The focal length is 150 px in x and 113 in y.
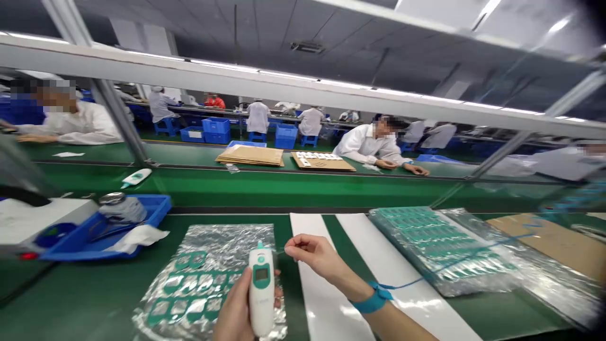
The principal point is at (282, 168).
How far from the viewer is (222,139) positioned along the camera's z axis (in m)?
3.19

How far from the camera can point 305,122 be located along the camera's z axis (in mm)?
3378

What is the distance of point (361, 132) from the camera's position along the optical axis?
1205mm

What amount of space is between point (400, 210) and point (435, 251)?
0.540 ft

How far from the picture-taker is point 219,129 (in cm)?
300.1

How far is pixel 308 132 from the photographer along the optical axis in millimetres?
3177

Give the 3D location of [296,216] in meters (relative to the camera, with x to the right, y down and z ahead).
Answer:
(0.047, 0.220, 0.507)

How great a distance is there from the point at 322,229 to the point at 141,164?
0.90 meters

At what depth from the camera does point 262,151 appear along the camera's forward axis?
0.97m

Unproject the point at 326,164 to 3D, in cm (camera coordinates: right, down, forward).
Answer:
(27.8, -3.4, 94.8)

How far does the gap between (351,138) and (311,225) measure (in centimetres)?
107.6

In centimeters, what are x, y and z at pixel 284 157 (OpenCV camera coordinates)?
(1.3, -9.5, 102.0)

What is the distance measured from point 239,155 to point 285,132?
8.040 ft

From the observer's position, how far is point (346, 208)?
55.7 centimetres

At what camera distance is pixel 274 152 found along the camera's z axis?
992 mm

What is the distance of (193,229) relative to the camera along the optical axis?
0.42 m
